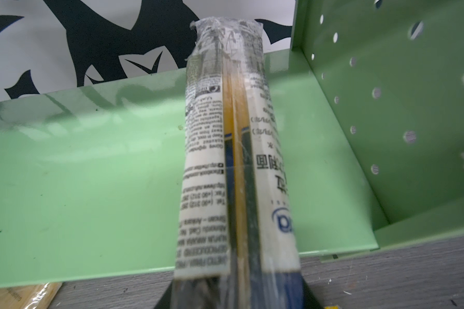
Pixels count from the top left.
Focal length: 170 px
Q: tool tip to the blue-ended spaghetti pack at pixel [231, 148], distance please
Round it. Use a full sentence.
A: The blue-ended spaghetti pack at pixel [231, 148] lies roughly 5 centimeters from the fingertips.
